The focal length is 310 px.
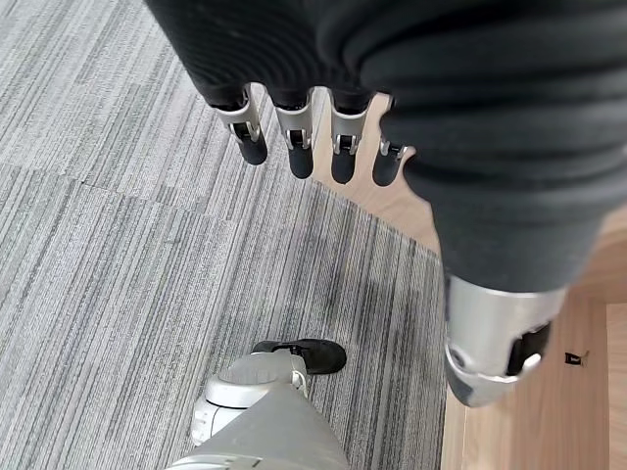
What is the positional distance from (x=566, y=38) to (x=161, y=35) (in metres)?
0.902

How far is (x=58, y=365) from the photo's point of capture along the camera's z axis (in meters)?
0.514

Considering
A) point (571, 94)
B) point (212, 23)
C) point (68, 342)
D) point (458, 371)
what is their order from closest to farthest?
point (571, 94) < point (212, 23) < point (458, 371) < point (68, 342)

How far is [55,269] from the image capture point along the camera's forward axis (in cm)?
54.8

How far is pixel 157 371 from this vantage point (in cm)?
54.2

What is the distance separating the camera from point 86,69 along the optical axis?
2.137ft

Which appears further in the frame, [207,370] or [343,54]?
[207,370]

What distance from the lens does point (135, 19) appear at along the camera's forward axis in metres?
0.704

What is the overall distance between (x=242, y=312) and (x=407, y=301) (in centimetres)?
34.9

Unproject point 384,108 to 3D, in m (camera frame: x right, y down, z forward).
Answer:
(0.084, -0.187, 0.402)

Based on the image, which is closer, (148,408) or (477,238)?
(477,238)

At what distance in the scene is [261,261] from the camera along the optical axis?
624mm

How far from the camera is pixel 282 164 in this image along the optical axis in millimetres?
683

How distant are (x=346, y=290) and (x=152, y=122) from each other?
1.771ft

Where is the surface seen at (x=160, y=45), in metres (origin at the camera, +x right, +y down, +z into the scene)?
(-0.363, -0.465, 0.698)

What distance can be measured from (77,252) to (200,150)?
0.301 metres

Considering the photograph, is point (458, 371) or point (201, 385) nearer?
point (458, 371)

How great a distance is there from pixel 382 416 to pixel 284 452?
0.521 m

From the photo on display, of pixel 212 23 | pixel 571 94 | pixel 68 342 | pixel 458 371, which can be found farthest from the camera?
pixel 68 342

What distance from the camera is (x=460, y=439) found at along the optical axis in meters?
0.567

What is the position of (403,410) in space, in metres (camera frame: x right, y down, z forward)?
(0.165, 0.320, 0.612)

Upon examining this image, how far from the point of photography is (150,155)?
0.631m

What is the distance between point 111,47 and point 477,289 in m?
0.904
